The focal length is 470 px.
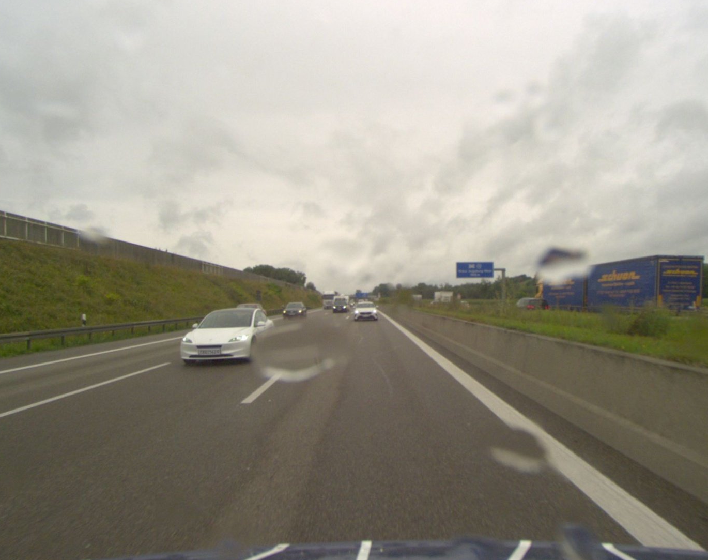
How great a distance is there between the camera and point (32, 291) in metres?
27.6

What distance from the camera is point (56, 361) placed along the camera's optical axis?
15.2m

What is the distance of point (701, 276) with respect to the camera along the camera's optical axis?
77.8 feet

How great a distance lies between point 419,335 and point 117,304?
929 inches

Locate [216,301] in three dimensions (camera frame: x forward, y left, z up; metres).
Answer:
(56.19, 16.23, -2.62)

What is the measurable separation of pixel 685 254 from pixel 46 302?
34712 mm

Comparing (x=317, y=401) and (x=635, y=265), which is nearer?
(x=317, y=401)

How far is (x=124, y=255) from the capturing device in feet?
163

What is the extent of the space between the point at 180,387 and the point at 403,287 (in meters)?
58.9

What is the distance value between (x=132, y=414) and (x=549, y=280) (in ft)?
125

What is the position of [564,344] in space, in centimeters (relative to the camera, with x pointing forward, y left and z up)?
(660, -303, -93)

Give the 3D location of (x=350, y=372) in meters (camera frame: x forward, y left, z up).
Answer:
(10.84, 0.08, -2.15)

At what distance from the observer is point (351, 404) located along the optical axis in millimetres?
7390

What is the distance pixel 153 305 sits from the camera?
3818 cm

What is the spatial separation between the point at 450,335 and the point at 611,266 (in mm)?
20863

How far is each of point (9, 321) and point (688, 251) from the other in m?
33.8

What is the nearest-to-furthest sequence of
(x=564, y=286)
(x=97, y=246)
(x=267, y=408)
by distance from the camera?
(x=267, y=408) → (x=564, y=286) → (x=97, y=246)

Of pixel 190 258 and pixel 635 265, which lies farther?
pixel 190 258

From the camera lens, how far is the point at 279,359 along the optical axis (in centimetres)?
1378

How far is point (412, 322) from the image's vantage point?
26.4 m

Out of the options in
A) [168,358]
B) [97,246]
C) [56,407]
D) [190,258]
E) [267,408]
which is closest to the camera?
[267,408]

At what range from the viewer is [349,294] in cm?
7271

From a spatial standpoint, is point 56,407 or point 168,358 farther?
point 168,358
